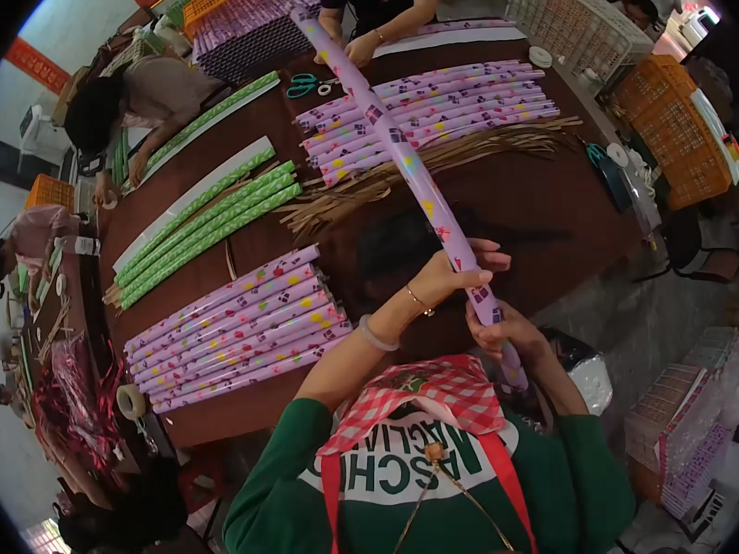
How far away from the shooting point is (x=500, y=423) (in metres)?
0.229

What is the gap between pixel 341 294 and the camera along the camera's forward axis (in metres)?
0.617

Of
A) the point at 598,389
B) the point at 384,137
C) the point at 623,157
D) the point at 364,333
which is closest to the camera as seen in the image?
the point at 384,137

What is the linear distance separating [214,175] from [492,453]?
2.709 feet

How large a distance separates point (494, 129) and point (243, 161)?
65.2cm

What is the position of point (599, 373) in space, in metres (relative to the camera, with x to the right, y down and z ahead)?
(0.833, 0.348, 0.732)

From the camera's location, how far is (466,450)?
0.226 meters

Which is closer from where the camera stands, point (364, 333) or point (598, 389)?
point (364, 333)

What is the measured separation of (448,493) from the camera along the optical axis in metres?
0.178

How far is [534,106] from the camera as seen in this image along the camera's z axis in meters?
0.595

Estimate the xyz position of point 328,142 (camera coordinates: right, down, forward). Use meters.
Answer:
(-0.101, -0.325, 0.625)

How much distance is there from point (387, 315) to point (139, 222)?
2.852 ft

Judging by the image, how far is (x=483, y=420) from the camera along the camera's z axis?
0.244 meters

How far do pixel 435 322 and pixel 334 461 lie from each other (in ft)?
1.782

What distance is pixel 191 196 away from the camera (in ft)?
2.156

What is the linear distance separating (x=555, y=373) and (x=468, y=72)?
751 mm

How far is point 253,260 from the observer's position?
2.136ft

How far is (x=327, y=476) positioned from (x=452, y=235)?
296 millimetres

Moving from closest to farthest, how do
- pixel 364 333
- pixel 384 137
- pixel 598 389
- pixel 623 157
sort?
1. pixel 384 137
2. pixel 364 333
3. pixel 623 157
4. pixel 598 389

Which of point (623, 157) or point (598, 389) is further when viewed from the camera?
point (598, 389)

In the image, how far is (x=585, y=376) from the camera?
0.728 m

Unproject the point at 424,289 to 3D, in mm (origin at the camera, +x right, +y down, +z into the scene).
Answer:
(70, 16, 354)
